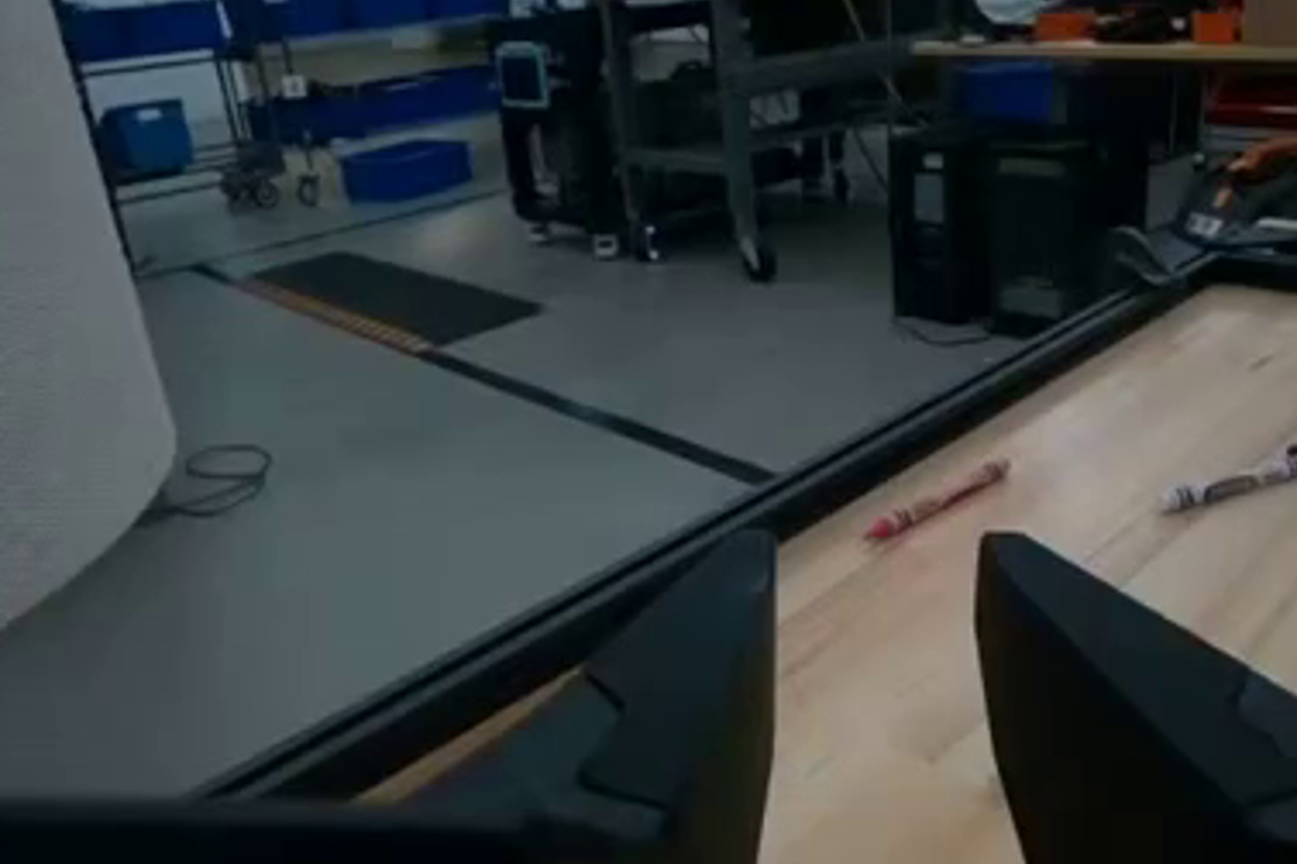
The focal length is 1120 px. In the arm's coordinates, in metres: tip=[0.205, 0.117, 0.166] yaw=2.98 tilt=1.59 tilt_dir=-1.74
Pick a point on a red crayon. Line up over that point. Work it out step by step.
Red crayon: at (989, 476)
Where the gripper would land: below the picture
Error right in the picture ≈ 0.076 m
Error up in the picture ≈ 0.379 m
Picture right, in the arm's axes = (cos(yaw), sin(yaw)) = (cos(2.98), sin(2.98)) = (-0.987, 0.161)
Picture up, in the arm's axes = (-sin(yaw), cos(yaw)) = (-0.161, -0.987)
Move = error right * picture right + error up * picture up = 0.076 * (-0.987, 0.161) + 0.379 * (-0.161, -0.987) = (-0.136, -0.362) m
New position = tip + move = (0.205, 0.117) + (-0.136, -0.362) = (0.069, -0.245) m
Length of the move = sqrt((-0.136)^2 + (-0.362)^2) = 0.387 m
Lined up before the move (within 0.02 m)? 0.387 >= 0.02, so no
